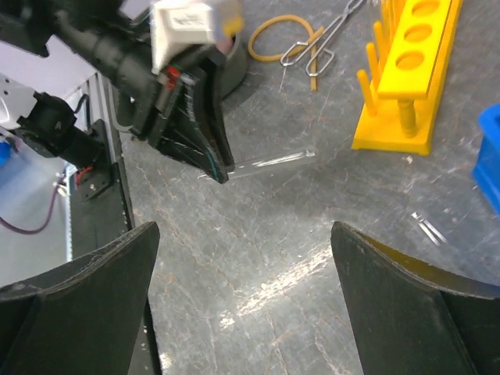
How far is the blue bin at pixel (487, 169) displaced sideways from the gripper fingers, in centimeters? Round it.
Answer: right by 20
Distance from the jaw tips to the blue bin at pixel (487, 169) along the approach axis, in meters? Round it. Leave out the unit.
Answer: 0.09
